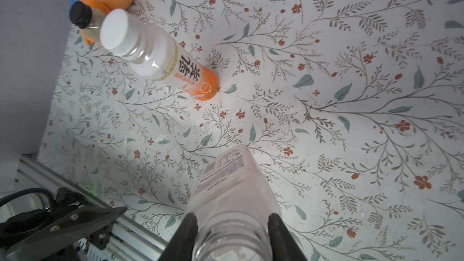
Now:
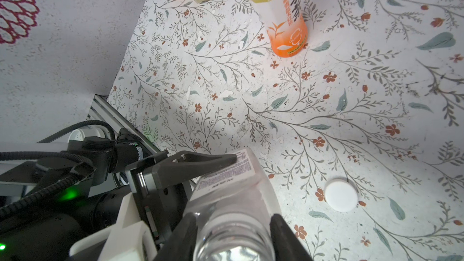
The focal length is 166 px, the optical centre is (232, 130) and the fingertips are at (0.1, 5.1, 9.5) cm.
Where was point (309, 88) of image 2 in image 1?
[227, 125]
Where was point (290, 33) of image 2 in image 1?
[198, 87]
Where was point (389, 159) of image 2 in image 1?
[290, 174]
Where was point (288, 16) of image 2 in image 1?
[185, 82]
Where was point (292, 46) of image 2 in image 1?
[205, 94]
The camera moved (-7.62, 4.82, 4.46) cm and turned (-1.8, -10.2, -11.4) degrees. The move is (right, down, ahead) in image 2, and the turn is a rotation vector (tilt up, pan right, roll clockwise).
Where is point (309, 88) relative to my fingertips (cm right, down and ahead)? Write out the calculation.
Same point in image 1: (227, 125)
Lens distortion: small
Without the rotation = (227, 125) rotated by (1.8, 10.2, 11.4) degrees = (258, 122)
Parallax in x = 258 - 309 = -51 px
Pixels from centre = 258 - 232 = 26 px
Depth = (focal length × move right - pixels from centre × move ahead) / parallax = (166 × (-7.62) - 26 × 4.46) / (-51) = (-1264.92 - 115.96) / (-51) = -1380.88 / (-51) = 27.1 cm
Right of the camera ≈ 12.6 cm
Down from the camera ≈ -6.4 cm
From the fingertips = (right, down, depth) - fingertips = (12.6, -6.4, 27.1) - (0.1, 5.1, 9.5) = (12.5, -11.5, 17.6) cm
Would closing now pinch that exact spot? no
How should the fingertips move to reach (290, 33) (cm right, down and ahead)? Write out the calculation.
Same point in image 1: (198, 87)
Lens distortion: small
Without the rotation = (198, 87) rotated by (1.8, 10.2, 11.4) degrees = (237, 79)
Parallax in x = 237 - 290 = -53 px
Pixels from centre = 237 - 232 = 5 px
Depth = (focal length × move right - pixels from centre × move ahead) / parallax = (166 × (-7.62) - 5 × 4.46) / (-53) = (-1264.92 - 22.3) / (-53) = -1287.22 / (-53) = 24.3 cm
Right of the camera ≈ 8.5 cm
Down from the camera ≈ -13.3 cm
From the fingertips = (right, down, depth) - fingertips = (8.5, -13.3, 24.3) - (0.1, 5.1, 9.5) = (8.4, -18.4, 14.8) cm
Would closing now pinch that exact spot? no
